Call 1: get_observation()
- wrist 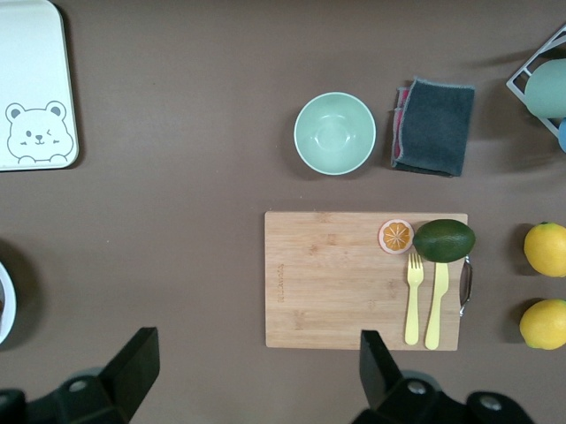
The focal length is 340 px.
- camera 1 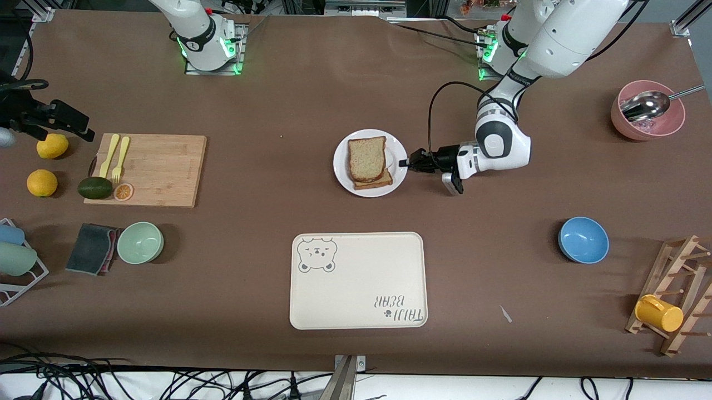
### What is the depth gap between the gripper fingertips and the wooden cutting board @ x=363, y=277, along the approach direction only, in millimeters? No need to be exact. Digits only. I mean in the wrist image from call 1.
396

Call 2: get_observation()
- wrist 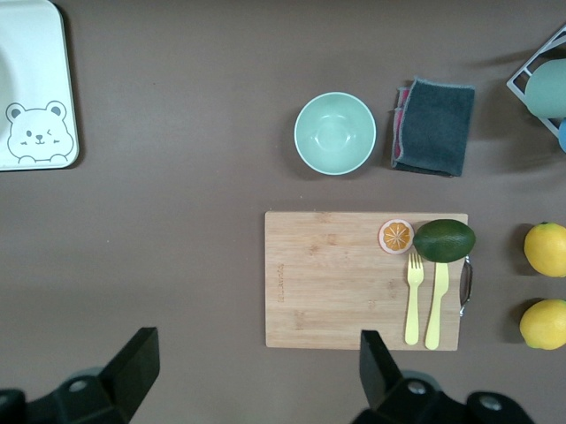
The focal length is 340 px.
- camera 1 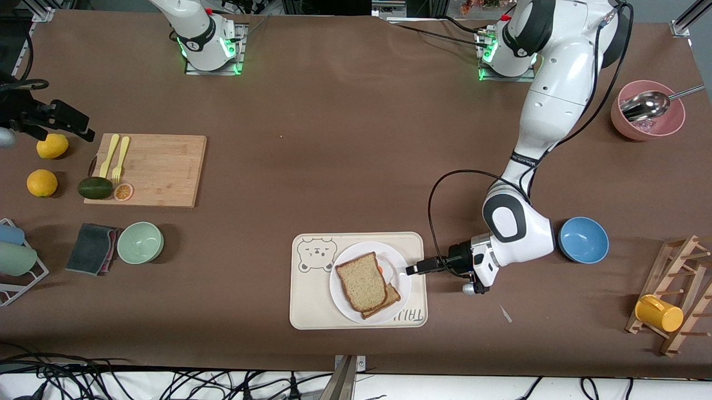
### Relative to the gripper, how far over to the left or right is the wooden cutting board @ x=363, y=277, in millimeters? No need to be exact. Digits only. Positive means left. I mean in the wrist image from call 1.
-144

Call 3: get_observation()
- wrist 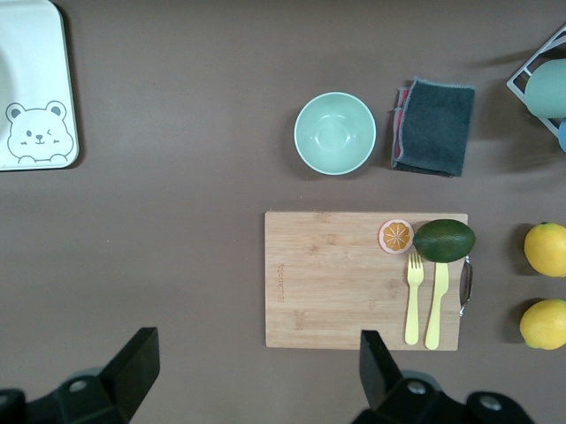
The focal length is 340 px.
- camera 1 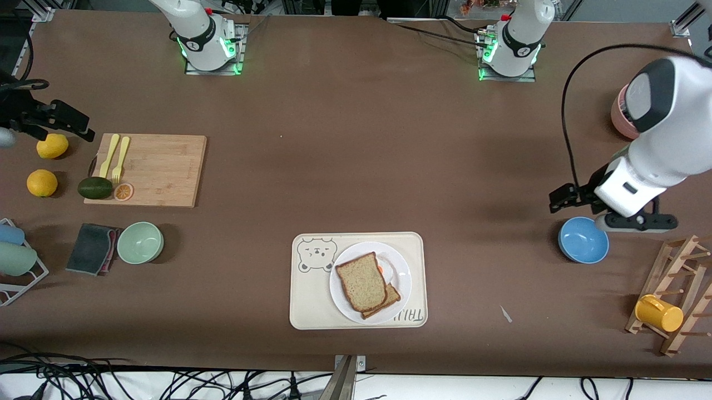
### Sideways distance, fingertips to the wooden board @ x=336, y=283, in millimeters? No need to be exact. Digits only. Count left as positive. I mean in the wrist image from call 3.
-100

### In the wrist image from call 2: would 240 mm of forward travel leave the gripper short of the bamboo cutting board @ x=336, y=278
yes

